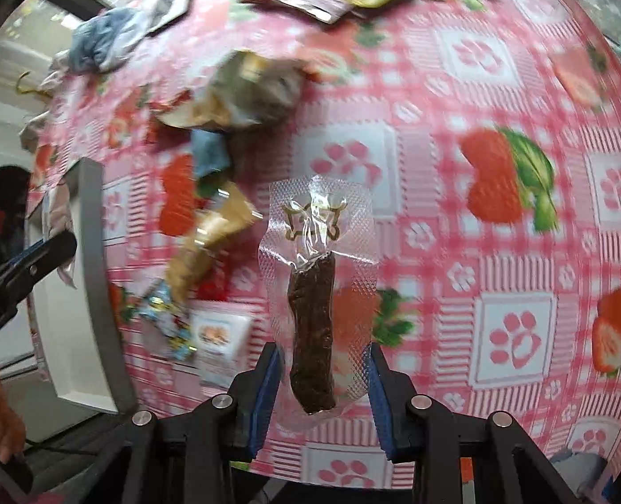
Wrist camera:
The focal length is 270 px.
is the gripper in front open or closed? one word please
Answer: open
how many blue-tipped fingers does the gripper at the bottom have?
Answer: two fingers
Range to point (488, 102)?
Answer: It's 15.9 cm away.
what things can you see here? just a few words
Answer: packaged dark stick, crumpled wrappers, patterned tablecloth, white tray, gripper
